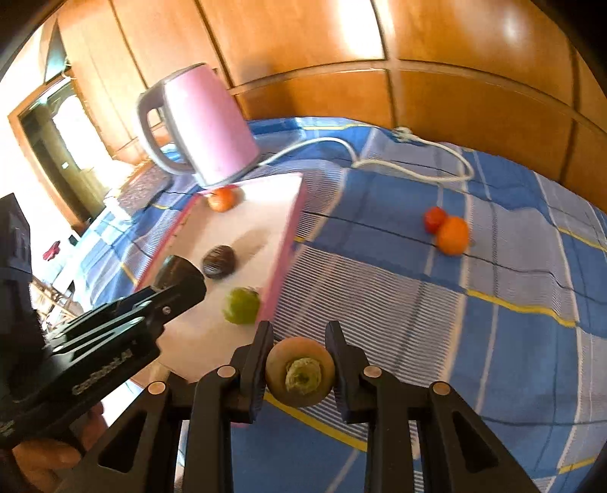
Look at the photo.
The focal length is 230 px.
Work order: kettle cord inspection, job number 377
[request] the tan fruit @ (300, 372) further from lens than point (206, 309)
[reply] no
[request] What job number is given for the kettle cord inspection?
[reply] The job number for the kettle cord inspection is 377.
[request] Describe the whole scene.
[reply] A black gripper holds a round tan object above a surface covered with a blue plaid cloth. A pink kettle with a white cord stands near a shallow pink-edged tray holding several fruit-like items, and a red and an orange round item lie on the cloth. Curved wooden panels line the back.
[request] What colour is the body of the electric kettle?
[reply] Pink
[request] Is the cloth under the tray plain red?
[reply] No, the cloth is mainly blue with a plaid pattern of white, grey and yellow.
[request] In three-dimensional space, how far apart are the tan fruit @ (300, 372) and point (266, 334)? Use mm.
[reply] 28
